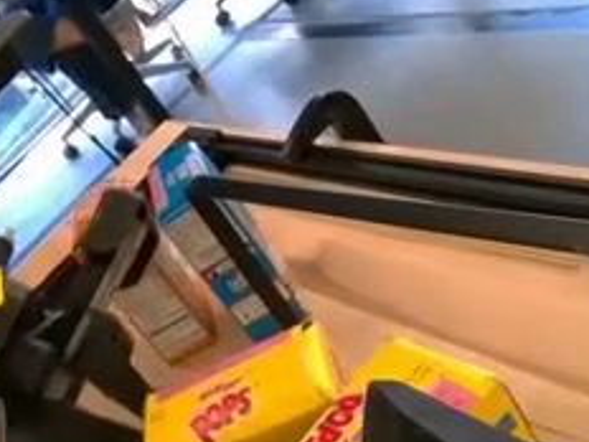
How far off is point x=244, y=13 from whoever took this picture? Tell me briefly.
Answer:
In this image, the depth of point x=244, y=13 is roughly 12.6 ft.
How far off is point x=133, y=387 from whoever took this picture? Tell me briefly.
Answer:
In this image, the depth of point x=133, y=387 is roughly 1.2 ft.
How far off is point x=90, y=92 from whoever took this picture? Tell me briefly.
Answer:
In this image, the depth of point x=90, y=92 is roughly 10.5 ft.
